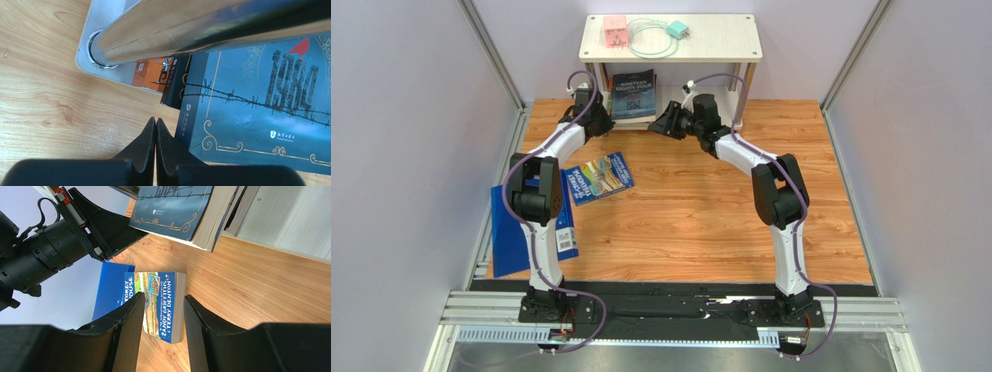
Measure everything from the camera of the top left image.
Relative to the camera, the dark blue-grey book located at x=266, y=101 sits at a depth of 13.8 cm.
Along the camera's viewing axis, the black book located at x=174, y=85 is 12.9 cm out.
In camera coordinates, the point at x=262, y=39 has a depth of 4.8 cm.
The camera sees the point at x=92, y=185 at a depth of 3.0 cm.
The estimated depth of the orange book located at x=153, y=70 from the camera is 13.5 cm.
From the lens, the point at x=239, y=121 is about 13.0 cm away.
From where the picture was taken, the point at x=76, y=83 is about 20.7 cm away.
